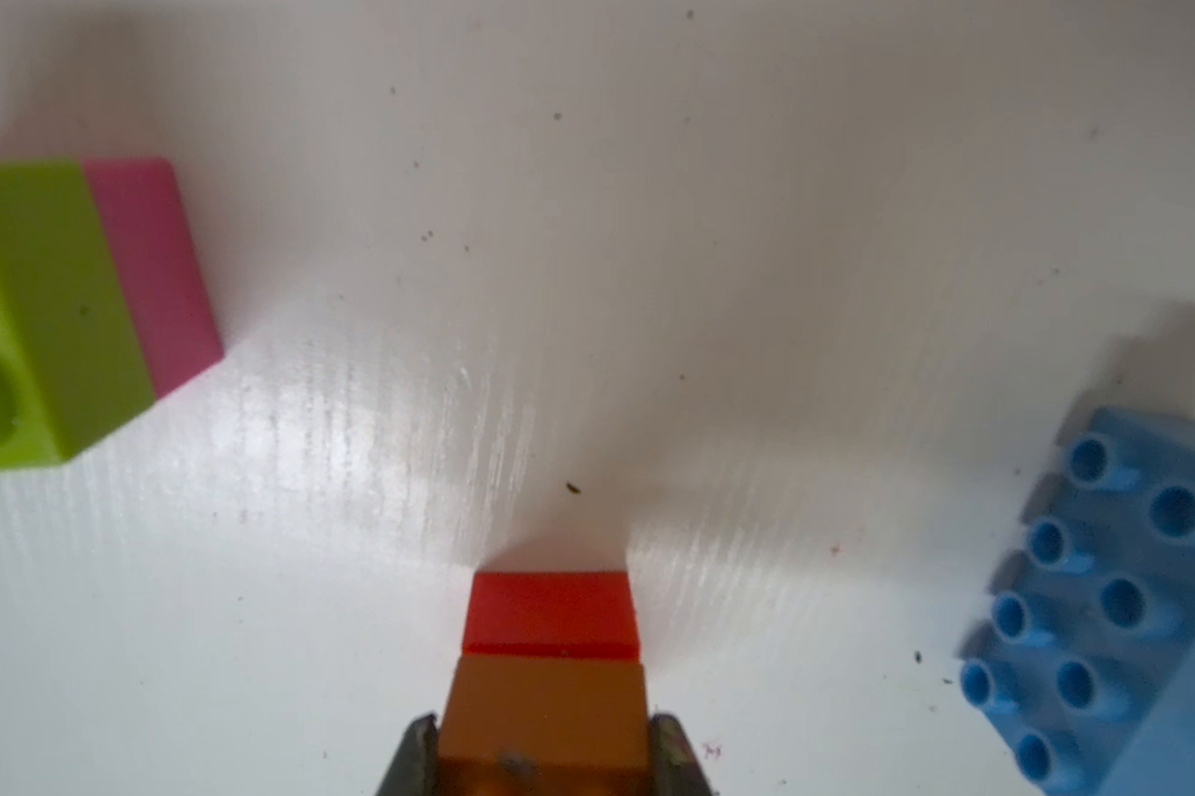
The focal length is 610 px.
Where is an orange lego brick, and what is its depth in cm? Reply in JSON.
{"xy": [550, 785], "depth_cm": 8.2}
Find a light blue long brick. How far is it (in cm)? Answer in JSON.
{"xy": [1164, 623], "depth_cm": 9.5}
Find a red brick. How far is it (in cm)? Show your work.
Location: (550, 623)
Edge pixels: (467, 616), (635, 616)
Span in pixels = 635 - 467 = 168 px
Actual span ≈ 3.0 cm
Distance = focal length × actual span / span in pixels = 610 × 3.0 / 168 = 10.9 cm
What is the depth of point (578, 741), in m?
0.085
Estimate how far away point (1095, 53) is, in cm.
9.3
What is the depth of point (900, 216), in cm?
10.1
